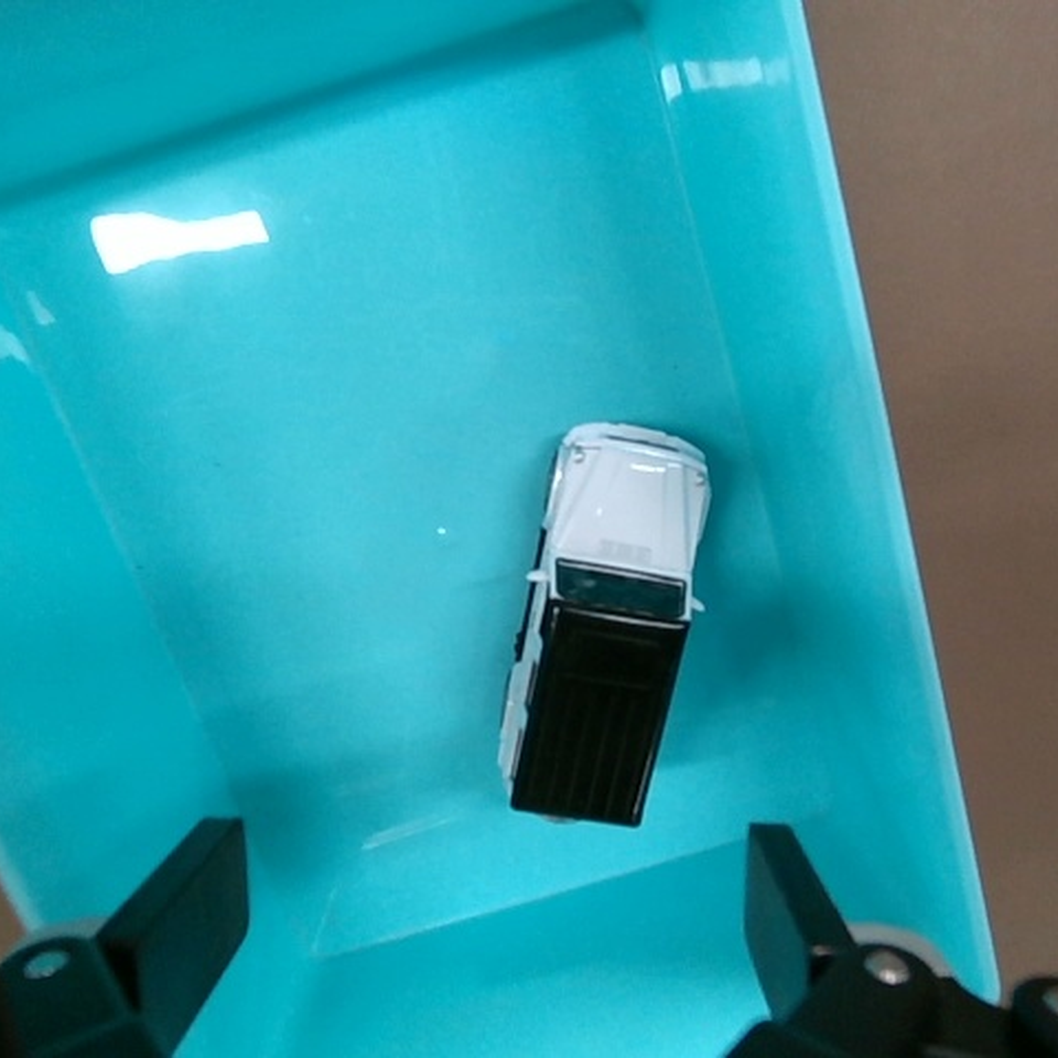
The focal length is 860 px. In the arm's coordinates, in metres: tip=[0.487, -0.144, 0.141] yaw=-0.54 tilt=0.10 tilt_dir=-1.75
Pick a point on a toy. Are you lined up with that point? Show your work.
Toy: pixel (607, 653)
Spot straight below the gripper: (511, 613)
Offset right in the image: about 0.029 m
Offset up in the image: about 0.001 m
Image right, in the arm's axes = (cos(yaw), sin(yaw)) = (cos(-0.54), sin(-0.54)) = (0.858, -0.514)
Image up, in the arm's axes = (-sin(yaw), cos(yaw)) = (0.514, 0.858)
Move = offset right * image right + offset up * image up = 0.029 * (0.858, -0.514) + 0.001 * (0.514, 0.858) = (0.025, -0.014) m
Target = tip + move = (0.487, -0.144) + (0.025, -0.014) = (0.512, -0.158) m
Length of the move = sqrt(0.025^2 + (-0.014)^2) = 0.029 m
Lined up (within 0.02 m)? 0.029 >= 0.02, so no
